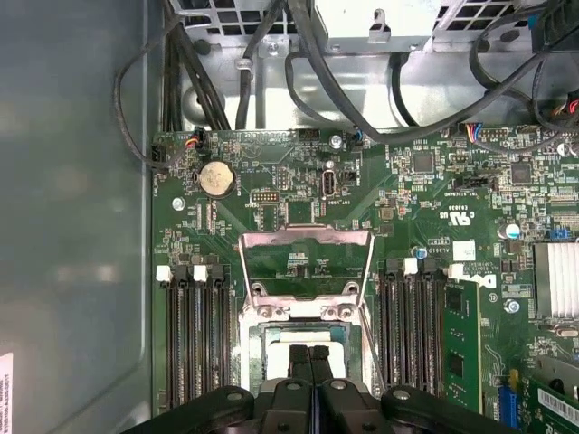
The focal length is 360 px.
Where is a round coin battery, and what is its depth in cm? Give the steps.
Pixel: (217, 178)
Endpoints: (204, 165), (231, 192)
Apparent size = sqrt((231 - 204)^2 + (192 - 165)^2) = 38 px
Real size ≈ 2.2 cm
Distance = focal length * real size / apparent size = 360 * 2.2 / 38 = 20.8 cm
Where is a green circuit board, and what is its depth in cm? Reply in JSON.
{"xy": [270, 172], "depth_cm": 21.5}
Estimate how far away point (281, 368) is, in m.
0.199
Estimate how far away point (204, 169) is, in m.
0.210
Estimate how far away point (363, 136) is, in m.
0.214
